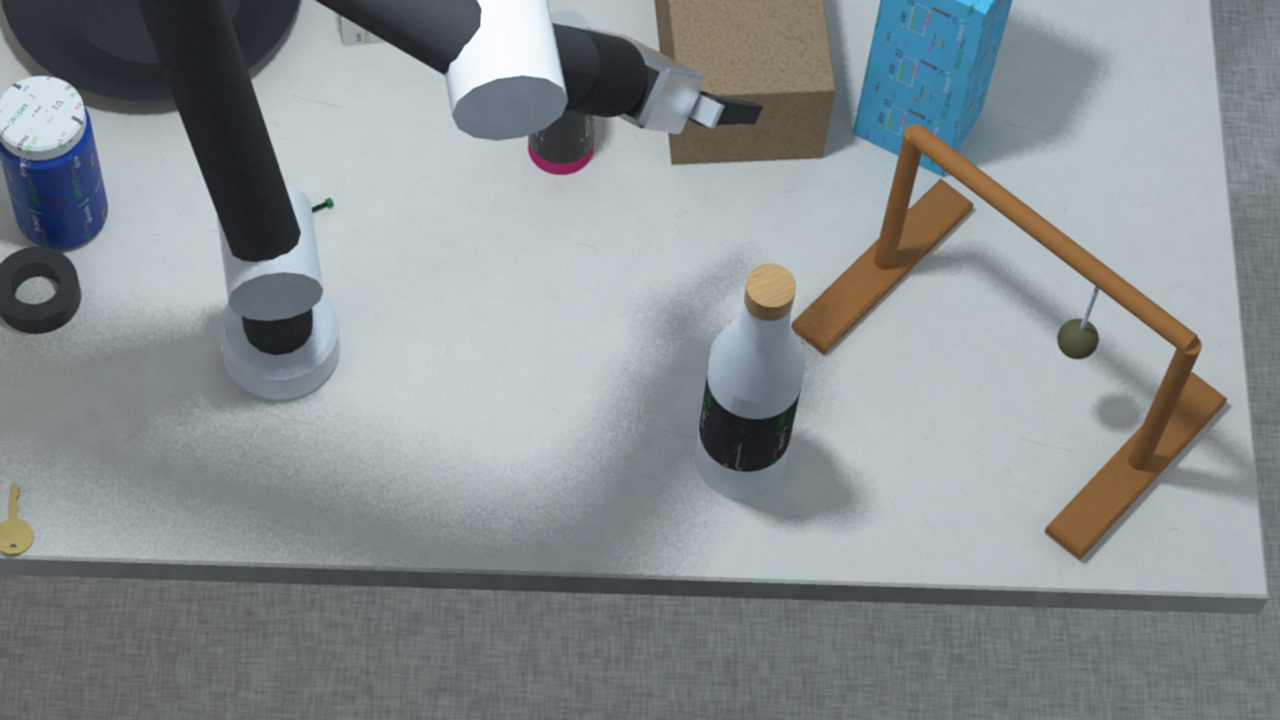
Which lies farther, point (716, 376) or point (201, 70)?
point (716, 376)

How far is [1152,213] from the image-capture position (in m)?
2.063

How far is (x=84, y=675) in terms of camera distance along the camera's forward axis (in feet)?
8.840

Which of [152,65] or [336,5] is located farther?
[152,65]

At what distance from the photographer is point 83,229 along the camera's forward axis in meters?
1.987

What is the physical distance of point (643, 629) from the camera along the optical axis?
2.744 m

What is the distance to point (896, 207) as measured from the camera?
194.4 centimetres

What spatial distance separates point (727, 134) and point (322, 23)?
30.8 cm

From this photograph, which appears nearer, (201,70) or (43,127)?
(201,70)

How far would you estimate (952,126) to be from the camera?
2.012 meters

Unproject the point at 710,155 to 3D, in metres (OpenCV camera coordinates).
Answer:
(0.049, -0.143, 2.054)

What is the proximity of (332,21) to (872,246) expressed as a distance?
1.383ft

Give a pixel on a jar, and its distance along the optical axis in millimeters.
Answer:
[51,163], 1908 millimeters

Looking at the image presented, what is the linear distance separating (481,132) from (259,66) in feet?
1.952

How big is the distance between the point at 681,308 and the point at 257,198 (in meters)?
0.360

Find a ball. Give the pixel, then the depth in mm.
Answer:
(1077, 339), 1891 mm

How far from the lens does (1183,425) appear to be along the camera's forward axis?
197.0 cm

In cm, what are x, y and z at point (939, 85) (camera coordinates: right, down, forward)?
(20.2, -18.5, 198.1)

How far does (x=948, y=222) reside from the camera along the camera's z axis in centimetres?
203.7
